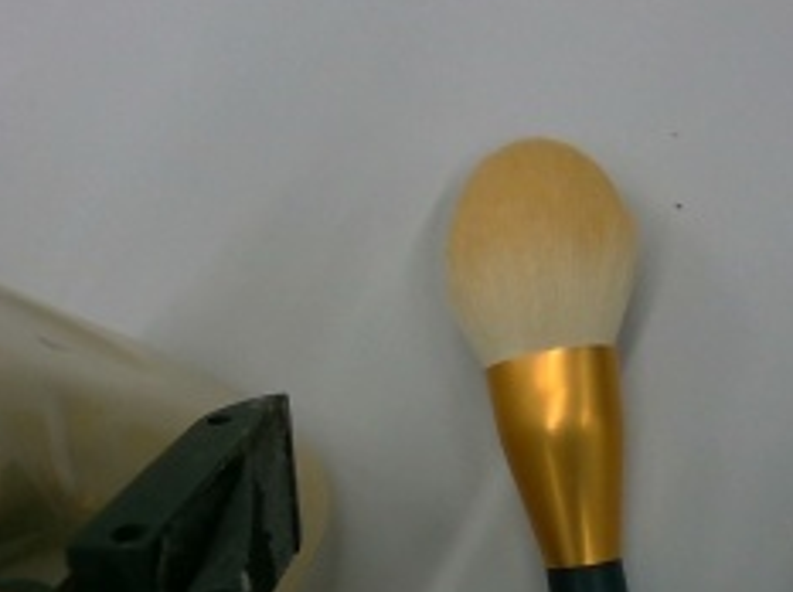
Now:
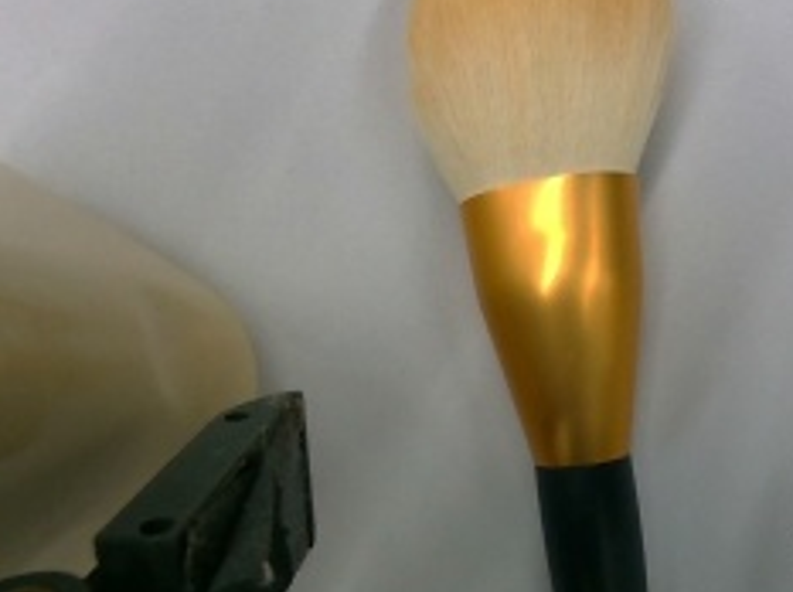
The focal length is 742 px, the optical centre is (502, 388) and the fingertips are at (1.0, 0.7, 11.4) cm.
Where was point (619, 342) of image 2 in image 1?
[608, 472]
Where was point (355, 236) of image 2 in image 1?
[405, 394]
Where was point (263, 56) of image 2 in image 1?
[338, 265]
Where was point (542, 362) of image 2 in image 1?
[549, 486]
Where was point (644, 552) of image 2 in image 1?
out of view
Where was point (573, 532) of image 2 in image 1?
out of view
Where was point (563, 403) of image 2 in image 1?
[566, 518]
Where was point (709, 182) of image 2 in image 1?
[674, 351]
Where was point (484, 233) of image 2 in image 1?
[503, 390]
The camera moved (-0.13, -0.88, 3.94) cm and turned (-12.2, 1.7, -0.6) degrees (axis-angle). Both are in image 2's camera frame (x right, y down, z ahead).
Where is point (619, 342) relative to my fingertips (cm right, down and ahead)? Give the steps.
In image 1: (608, 472)
Lens distortion: small
Corrected for the turn = (608, 472) rotated by (12.2, -1.7, 0.6) degrees = (585, 314)
Shift in x = 585 − 619 = -34 px
Pixels from centre = 585 − 502 = 83 px
Depth = (focal length × move right − pixels from centre × move ahead) / shift = (742 × (-0.13) − 83 × 3.94) / (-34) = (-96.46 − 327.02) / (-34) = -423.48 / (-34) = 12.5 cm
Right of the camera = (x − centre x) × depth / focal length = (619 − 502) × 12.5 / 742 = 2.0 cm
Down from the camera = (y − centre y) × depth / focal length = (342 − 388) × 12.5 / 742 = -0.8 cm
From the fingertips = (right, down, depth) − fingertips = (2.0, -0.8, 12.5) − (1.0, 0.7, 11.4) = (1.0, -1.5, 1.1) cm
Between the fingers? no
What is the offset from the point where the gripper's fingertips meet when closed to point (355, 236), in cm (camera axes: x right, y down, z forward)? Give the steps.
In image 1: (405, 394)
Lens distortion: small
Corrected for the turn = (405, 394) rotated by (12.2, -1.7, 0.6) degrees = (381, 232)
Shift in x = 381 − 355 = 26 px
Pixels from centre = 381 − 502 = -121 px
Depth = (focal length × move right − pixels from centre × move ahead) / shift = (742 × (-0.13) − (-121) × 3.94) / 26 = (-96.46 − (-476.74)) / 26 = 380.28 / 26 = 14.6 cm
Right of the camera = (x − centre x) × depth / focal length = (355 − 502) × 14.6 / 742 = -2.9 cm
Down from the camera = (y − centre y) × depth / focal length = (236 − 388) × 14.6 / 742 = -3.0 cm
From the fingertips = (right, down, depth) − fingertips = (-2.9, -3.0, 14.6) − (1.0, 0.7, 11.4) = (-3.9, -3.7, 3.2) cm
Between the fingers? no
